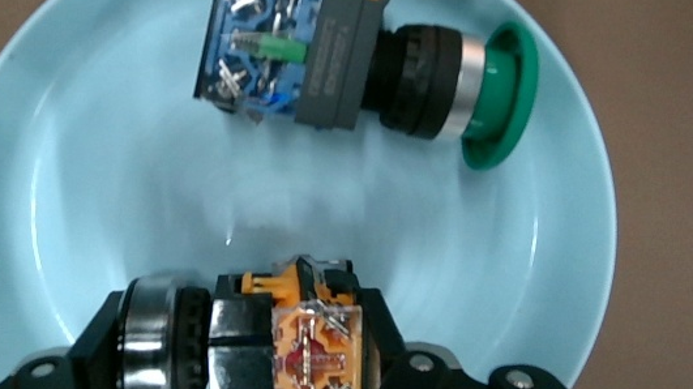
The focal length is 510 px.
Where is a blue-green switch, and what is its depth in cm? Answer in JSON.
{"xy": [355, 62], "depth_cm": 11.8}
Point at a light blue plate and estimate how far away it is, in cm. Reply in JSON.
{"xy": [54, 192], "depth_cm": 15.5}
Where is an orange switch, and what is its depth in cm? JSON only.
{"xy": [308, 355], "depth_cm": 13.1}
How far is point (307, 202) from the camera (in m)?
0.156
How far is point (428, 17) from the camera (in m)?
0.142
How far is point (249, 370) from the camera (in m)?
0.127
